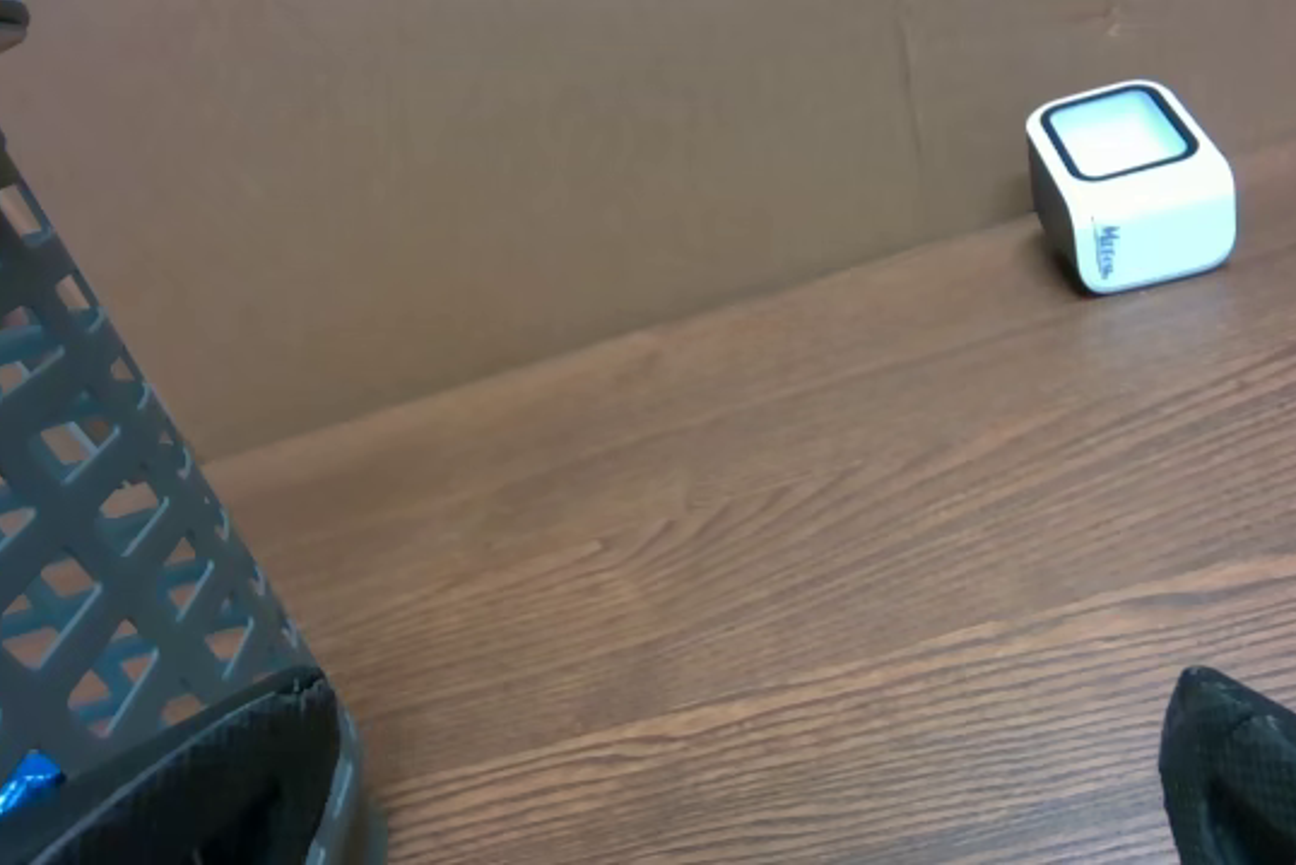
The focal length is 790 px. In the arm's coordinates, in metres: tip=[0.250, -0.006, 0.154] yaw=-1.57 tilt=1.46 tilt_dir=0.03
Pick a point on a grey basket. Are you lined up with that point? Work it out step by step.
Grey basket: pixel (152, 644)
Where the gripper would land if it went straight down: below the picture
Error right in the picture ≈ -0.162 m
Error up in the picture ≈ 0.075 m
Picture right, in the arm's axes = (cos(yaw), sin(yaw)) = (cos(-1.57), sin(-1.57)) = (0.001, -1.000)
Picture up, in the arm's axes = (-sin(yaw), cos(yaw)) = (1.000, 0.001)
Move = error right · picture right + error up · picture up = -0.162 · (0.001, -1.000) + 0.075 · (1.000, 0.001) = (0.075, 0.162) m
Target = tip + move = (0.250, -0.006) + (0.075, 0.162) = (0.325, 0.156) m
Length of the move = √(0.075² + 0.162²) = 0.179 m
Lined up (within 0.02 m)? 0.179 ≥ 0.02, so no
